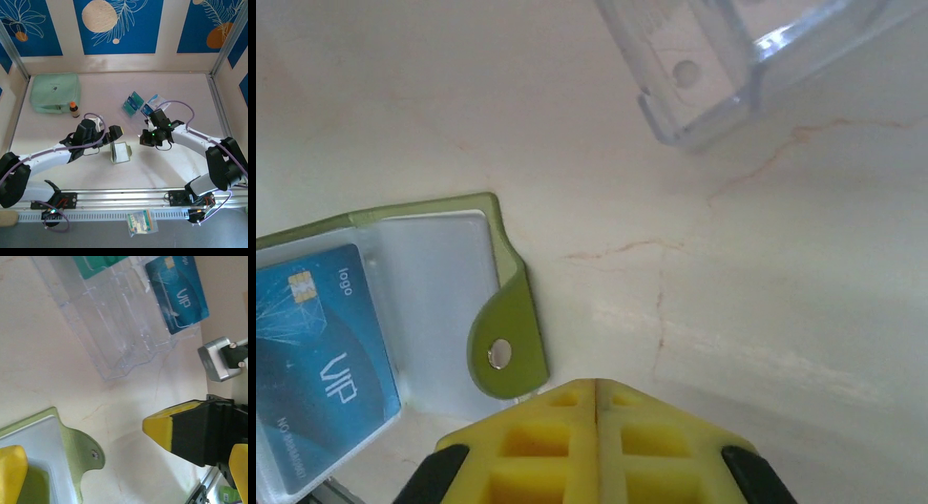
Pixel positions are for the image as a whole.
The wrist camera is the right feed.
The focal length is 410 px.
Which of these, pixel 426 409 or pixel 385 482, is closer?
pixel 426 409

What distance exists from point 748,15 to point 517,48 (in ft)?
0.24

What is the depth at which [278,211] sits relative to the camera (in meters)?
0.25

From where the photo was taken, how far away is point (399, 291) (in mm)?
196

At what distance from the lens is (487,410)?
0.628 ft

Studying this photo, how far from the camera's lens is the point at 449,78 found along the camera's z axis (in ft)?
0.51

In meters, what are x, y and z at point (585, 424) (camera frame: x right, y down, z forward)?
(-0.001, 0.030, 0.070)

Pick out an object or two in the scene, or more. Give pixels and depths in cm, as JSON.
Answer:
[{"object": "blue credit card", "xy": [319, 362], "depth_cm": 17.4}, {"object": "card holder", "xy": [508, 305], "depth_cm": 14.7}]

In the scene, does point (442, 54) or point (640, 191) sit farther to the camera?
point (442, 54)

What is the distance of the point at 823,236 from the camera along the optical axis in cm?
10.6

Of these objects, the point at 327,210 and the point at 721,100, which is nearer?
the point at 721,100

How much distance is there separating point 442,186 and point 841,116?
0.14 meters

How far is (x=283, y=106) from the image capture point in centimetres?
21.9

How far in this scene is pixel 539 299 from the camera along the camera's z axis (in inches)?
6.31

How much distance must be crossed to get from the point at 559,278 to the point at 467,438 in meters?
0.09

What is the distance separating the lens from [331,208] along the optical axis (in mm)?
220

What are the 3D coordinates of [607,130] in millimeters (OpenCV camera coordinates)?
(5, -38, 129)

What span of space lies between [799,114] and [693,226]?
0.131 ft
